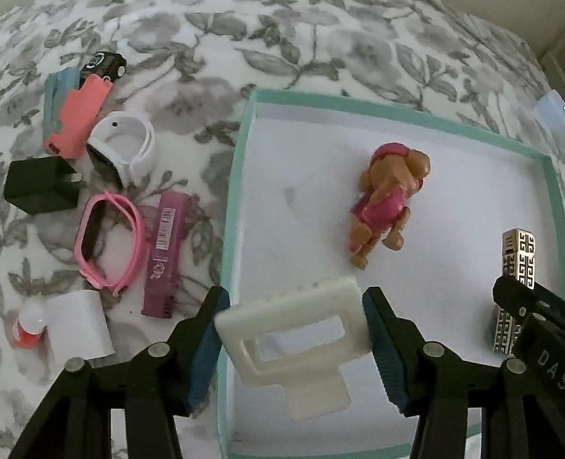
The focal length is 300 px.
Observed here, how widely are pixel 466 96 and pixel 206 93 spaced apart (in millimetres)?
253

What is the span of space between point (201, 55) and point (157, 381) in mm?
249

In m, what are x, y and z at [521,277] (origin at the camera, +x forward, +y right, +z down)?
(0.136, 0.146, 0.031)

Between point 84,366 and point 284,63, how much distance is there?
0.247 meters

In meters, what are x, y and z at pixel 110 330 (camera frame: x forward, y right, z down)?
(0.163, -0.113, 0.067)

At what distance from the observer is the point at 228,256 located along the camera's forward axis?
15.5 cm

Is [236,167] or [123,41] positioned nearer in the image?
[236,167]

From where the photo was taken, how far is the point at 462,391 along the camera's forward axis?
0.181ft

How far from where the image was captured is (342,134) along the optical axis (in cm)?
20.7

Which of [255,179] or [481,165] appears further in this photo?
[481,165]

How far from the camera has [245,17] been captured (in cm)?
22.4

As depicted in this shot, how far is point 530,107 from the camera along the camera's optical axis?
0.254 meters

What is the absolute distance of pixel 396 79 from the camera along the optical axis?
0.233 metres

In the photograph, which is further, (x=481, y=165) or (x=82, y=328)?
(x=481, y=165)

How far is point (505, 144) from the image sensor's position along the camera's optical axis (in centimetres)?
20.1

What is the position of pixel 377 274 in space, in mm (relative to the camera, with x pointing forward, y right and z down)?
(184, 61, 30)

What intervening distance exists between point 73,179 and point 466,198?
11.59 inches

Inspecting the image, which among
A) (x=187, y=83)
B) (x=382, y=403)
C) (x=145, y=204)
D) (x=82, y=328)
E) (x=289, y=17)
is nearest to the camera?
(x=82, y=328)

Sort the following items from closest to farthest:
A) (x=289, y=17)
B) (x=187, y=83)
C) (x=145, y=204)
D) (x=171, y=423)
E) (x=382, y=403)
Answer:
(x=171, y=423) < (x=382, y=403) < (x=145, y=204) < (x=187, y=83) < (x=289, y=17)

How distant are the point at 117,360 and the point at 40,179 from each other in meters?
0.129

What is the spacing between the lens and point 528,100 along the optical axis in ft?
0.847

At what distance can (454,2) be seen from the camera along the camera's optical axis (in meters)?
0.317

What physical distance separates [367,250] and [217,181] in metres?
0.107
